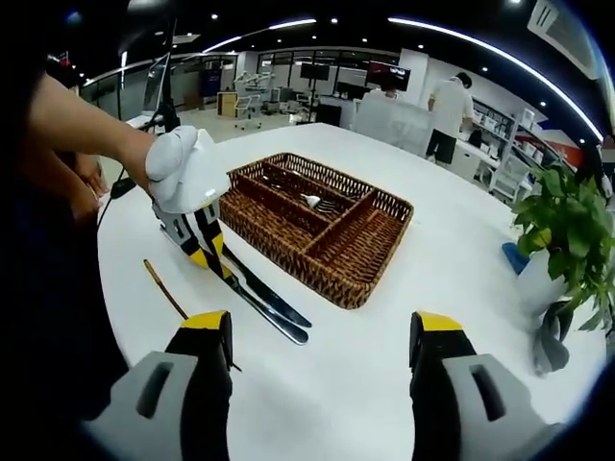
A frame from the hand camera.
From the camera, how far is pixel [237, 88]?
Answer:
About 3414 millimetres.
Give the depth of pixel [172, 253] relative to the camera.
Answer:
About 270 millimetres.
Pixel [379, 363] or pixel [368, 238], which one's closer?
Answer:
Pixel [379, 363].
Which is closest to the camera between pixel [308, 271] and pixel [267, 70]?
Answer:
Pixel [308, 271].
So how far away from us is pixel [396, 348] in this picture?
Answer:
About 211 millimetres.
